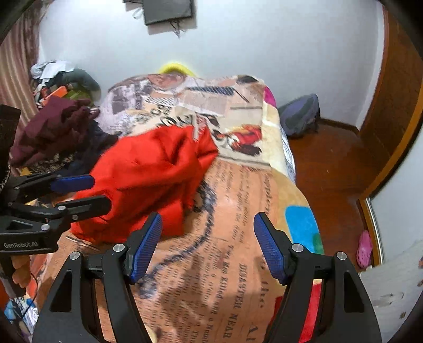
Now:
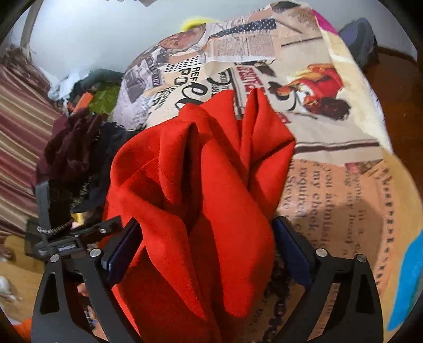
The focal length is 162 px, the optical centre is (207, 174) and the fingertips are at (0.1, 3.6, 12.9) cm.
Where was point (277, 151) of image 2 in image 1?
[208, 154]
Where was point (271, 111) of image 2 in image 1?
[210, 140]
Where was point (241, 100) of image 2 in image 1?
[195, 135]
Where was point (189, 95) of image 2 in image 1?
[165, 122]
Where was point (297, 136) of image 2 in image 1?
[220, 152]
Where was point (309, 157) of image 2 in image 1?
[224, 159]
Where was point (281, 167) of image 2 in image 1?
[209, 159]
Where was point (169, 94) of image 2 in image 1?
[150, 117]
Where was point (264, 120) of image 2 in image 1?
[207, 141]
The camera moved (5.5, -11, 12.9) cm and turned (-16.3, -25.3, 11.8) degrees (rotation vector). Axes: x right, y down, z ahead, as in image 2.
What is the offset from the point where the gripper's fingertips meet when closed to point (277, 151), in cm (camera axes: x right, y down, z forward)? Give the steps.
In image 1: (208, 154)
Lens distortion: small
With the camera's turn undone = (208, 154) rotated by (16.3, 25.3, -11.8) degrees = (278, 90)
Parallax in y = 90 - 151 = -61 px
Pixels from centre = 90 - 174 = -84 px
Depth = (focal length * move down - pixels from centre * move ahead) / parallax = (162 * (-11) - (-84) * 12.9) / (-61) = (-1782 - (-1083.6)) / (-61) = -698.4 / (-61) = 11.4 cm
Right of the camera ~ 5.4 cm
Down from the camera ~ -1.7 cm
Offset = (right, down, depth) - fingertips = (5.4, -1.7, 11.4) - (0.1, 3.6, 12.9) = (5.3, -5.3, -1.5) cm
Between the fingers? no
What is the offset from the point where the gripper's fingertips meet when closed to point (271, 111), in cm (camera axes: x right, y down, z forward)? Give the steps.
In image 1: (210, 140)
Lens distortion: too large to triangulate
Estimated depth ~ 11.8 cm
Right of the camera ~ 5.2 cm
Down from the camera ~ -5.1 cm
Offset = (right, down, depth) - fingertips = (5.2, -5.1, 11.8) - (0.1, 3.6, 12.9) = (5.1, -8.7, -1.1) cm
Between the fingers? no
